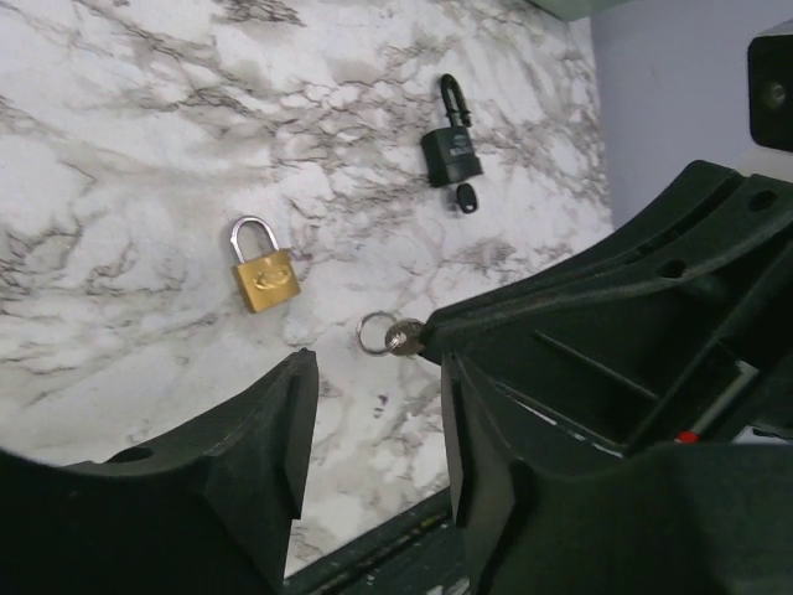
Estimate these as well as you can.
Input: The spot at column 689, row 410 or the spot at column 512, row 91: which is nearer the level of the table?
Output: The spot at column 512, row 91.
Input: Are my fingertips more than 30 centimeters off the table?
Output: No.
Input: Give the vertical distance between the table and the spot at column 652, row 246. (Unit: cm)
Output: 22.9 centimeters.
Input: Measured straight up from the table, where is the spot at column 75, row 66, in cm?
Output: 0.0 centimeters.
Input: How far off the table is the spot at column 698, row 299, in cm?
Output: 24.2 centimeters.
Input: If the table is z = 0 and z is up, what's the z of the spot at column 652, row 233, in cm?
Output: 22.9 centimeters.
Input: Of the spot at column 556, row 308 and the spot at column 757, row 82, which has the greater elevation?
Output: The spot at column 757, row 82.
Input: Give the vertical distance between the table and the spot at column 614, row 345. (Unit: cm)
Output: 21.7 centimeters.
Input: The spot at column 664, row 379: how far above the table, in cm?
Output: 23.0 centimeters.
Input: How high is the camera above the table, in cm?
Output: 28.2 centimeters.
